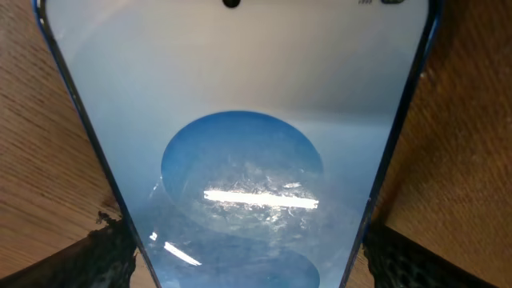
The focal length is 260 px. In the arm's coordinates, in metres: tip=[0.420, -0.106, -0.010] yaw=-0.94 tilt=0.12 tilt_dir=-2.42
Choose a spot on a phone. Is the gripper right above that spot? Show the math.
Phone: pixel (241, 96)
Where the gripper would land: (254, 236)
Offset right in the picture ≈ -0.004 m
Offset up in the picture ≈ 0.056 m
Picture right, in the arm's axes = (cos(yaw), sin(yaw)) = (cos(-0.94), sin(-0.94)) = (0.590, -0.808)
Picture up, in the arm's axes = (-sin(yaw), cos(yaw)) = (0.808, 0.590)
Move = offset right * picture right + offset up * picture up = -0.004 * (0.590, -0.808) + 0.056 * (0.808, 0.590) = (0.043, 0.036) m
Target = tip + move = (0.420, -0.106) + (0.043, 0.036) = (0.463, -0.070) m
Distance to move = sqrt(0.043^2 + 0.036^2) = 0.056 m
Lined up (within 0.02 m)? 0.056 >= 0.02, so no
